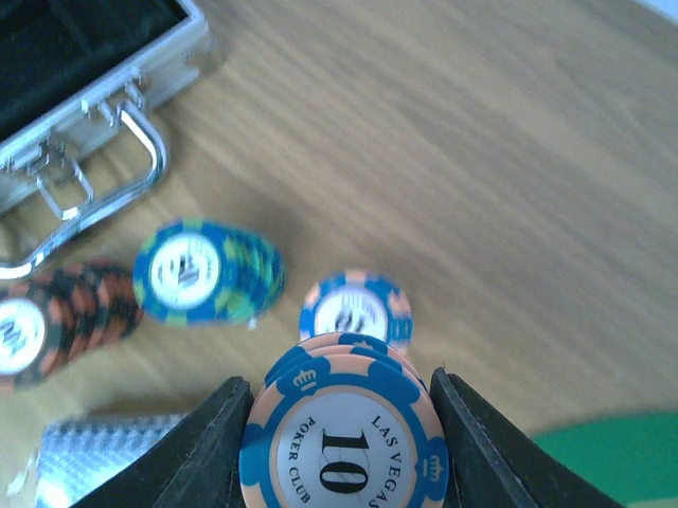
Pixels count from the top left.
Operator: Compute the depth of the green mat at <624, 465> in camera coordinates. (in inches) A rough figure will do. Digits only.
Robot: 7
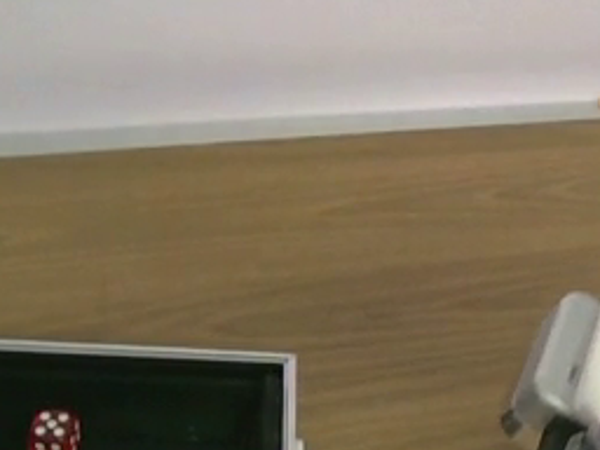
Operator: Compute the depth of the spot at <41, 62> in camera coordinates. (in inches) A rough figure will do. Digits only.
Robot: 20
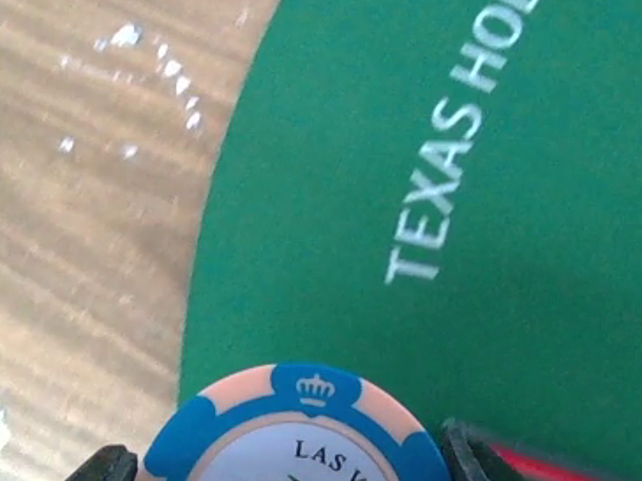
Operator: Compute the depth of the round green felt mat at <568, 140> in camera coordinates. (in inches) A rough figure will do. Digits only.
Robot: 6
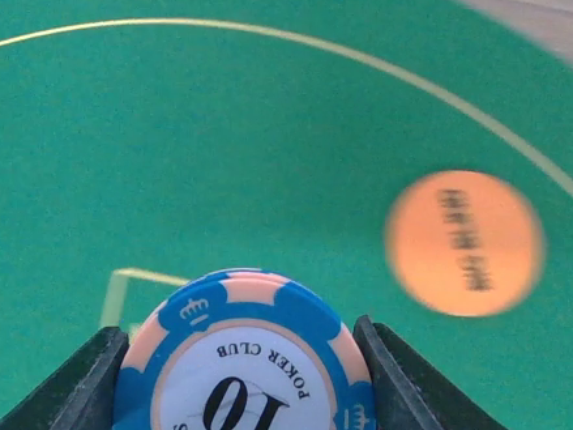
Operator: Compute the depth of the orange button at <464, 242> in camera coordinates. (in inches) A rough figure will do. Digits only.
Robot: 7
